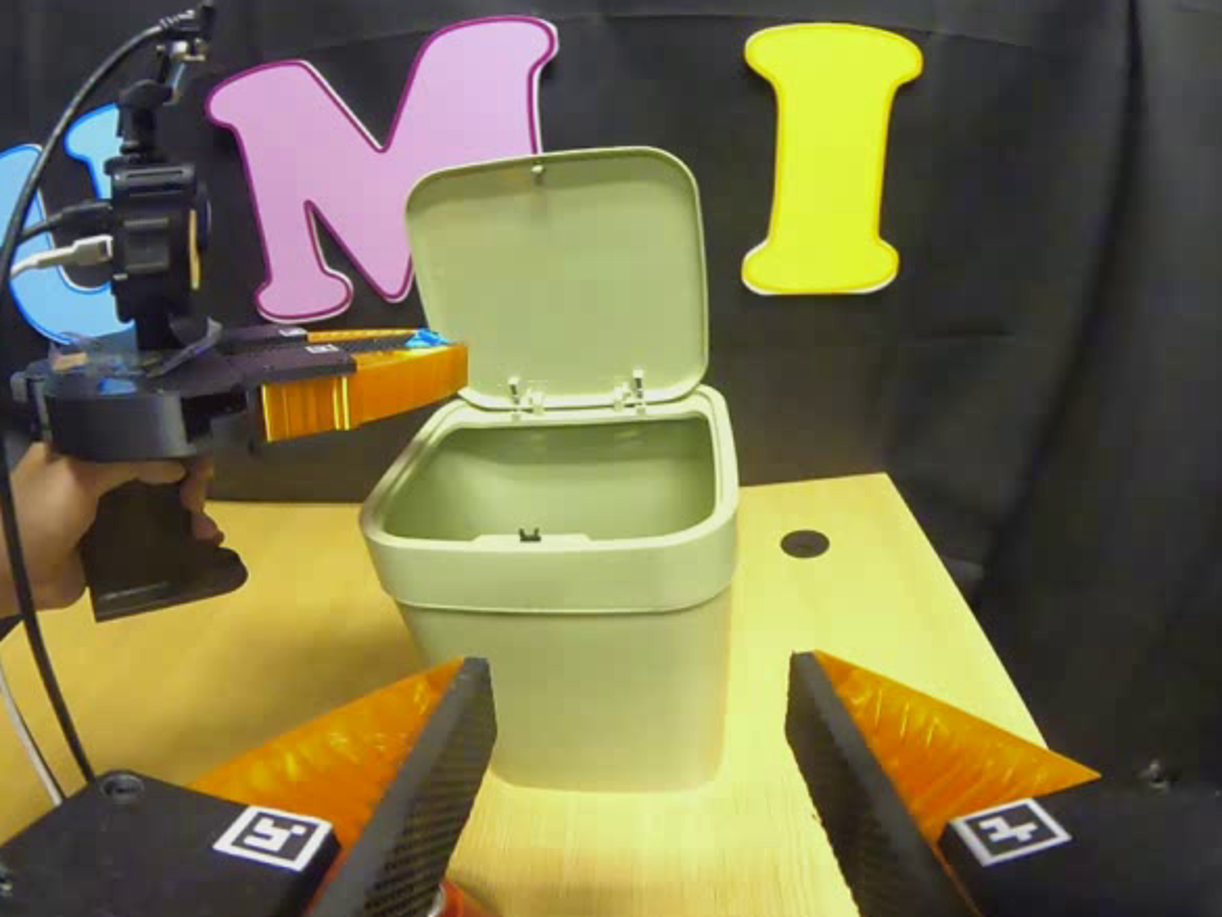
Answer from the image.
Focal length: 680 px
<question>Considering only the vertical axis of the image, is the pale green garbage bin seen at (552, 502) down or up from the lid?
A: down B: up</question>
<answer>A: down</answer>
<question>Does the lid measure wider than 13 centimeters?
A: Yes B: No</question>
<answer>A: Yes</answer>
